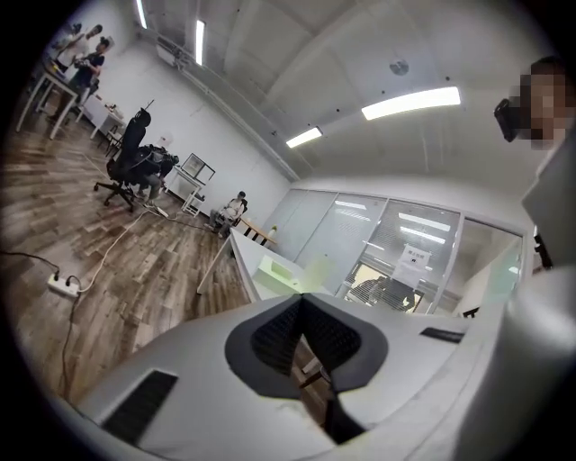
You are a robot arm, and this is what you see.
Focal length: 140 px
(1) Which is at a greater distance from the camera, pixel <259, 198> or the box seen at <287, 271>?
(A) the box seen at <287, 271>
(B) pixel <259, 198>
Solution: B
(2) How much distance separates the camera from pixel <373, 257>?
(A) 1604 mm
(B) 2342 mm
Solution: A
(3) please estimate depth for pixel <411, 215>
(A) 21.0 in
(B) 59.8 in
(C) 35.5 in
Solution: B
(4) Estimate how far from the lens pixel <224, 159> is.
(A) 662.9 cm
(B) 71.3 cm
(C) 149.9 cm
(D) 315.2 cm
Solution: D
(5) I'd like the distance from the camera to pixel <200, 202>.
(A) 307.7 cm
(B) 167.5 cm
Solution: A
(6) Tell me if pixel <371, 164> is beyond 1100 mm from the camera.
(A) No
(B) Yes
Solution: B
